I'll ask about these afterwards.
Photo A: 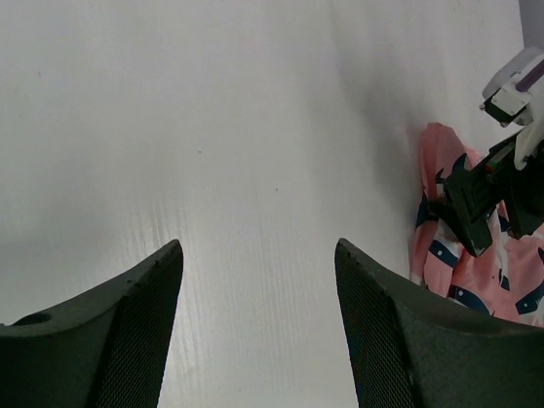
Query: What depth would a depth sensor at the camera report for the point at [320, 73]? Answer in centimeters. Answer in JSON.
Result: {"value_cm": 33.0}
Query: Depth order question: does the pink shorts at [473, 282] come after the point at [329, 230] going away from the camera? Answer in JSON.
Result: {"value": true}
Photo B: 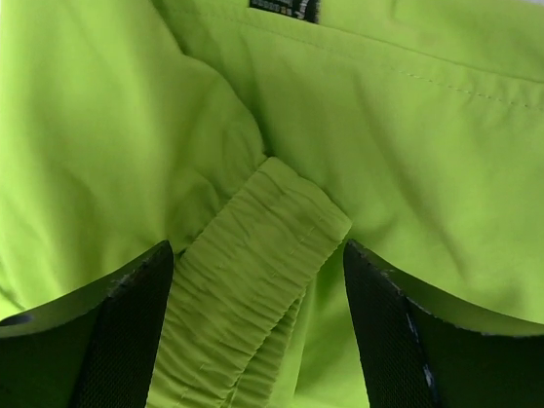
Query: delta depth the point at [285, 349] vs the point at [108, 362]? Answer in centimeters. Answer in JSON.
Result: {"value_cm": 7.3}
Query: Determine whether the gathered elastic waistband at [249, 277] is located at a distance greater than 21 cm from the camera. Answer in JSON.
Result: {"value": false}
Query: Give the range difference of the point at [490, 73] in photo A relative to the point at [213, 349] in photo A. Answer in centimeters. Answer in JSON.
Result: {"value_cm": 32.8}
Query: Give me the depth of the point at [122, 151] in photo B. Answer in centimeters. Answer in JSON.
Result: {"value_cm": 14.3}
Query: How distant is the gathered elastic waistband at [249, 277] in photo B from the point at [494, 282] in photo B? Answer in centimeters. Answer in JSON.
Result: {"value_cm": 9.7}
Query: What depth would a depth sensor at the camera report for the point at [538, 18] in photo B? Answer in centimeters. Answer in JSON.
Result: {"value_cm": 13.2}
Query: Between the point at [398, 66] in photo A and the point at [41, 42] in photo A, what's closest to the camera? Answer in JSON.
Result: {"value": "point at [41, 42] in photo A"}
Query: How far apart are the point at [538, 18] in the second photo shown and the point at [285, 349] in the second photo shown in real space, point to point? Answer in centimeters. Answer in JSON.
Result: {"value_cm": 15.3}
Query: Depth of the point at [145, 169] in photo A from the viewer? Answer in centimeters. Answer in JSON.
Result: {"value_cm": 22.6}
